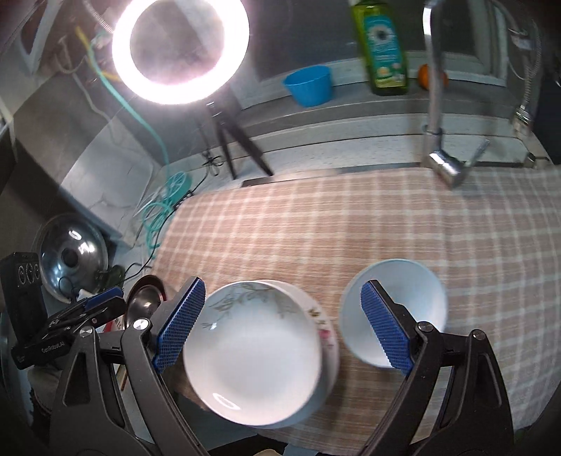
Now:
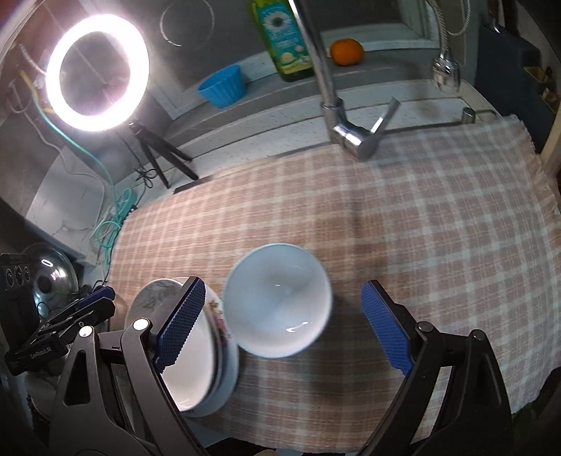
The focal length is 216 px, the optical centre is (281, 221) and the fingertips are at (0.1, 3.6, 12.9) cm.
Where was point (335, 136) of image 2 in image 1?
[430, 161]
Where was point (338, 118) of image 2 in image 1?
[437, 145]
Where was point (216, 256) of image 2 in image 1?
[308, 261]
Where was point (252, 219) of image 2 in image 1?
[349, 228]
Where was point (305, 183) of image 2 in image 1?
[402, 201]
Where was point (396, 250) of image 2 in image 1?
[477, 275]
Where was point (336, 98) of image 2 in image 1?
[438, 126]
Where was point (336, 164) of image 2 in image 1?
[429, 188]
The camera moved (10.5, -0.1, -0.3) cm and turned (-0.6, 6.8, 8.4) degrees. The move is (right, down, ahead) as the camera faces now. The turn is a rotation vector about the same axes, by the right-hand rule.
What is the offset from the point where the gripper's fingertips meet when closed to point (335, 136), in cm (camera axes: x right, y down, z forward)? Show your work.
In image 1: (430, 161)
Lens distortion: too large to triangulate
Depth ~ 30.2 cm
Right of the camera ~ 8.2 cm
Down from the camera ~ -12.8 cm
From the fingertips = (right, down, depth) - fingertips = (8.2, -12.8, 30.2) - (0.1, 3.6, 12.9) = (8.1, -16.4, 17.3) cm
Would closing now pinch that exact spot? no
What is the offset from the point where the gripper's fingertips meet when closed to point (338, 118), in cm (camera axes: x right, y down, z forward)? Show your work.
In image 1: (437, 145)
Lens distortion: too large to triangulate
Depth ~ 27.9 cm
Right of the camera ~ 8.2 cm
Down from the camera ~ -14.9 cm
From the fingertips = (right, down, depth) - fingertips = (8.2, -14.9, 27.9) - (0.1, 3.6, 12.9) = (8.1, -18.5, 15.0) cm
Would closing now pinch that exact spot? no
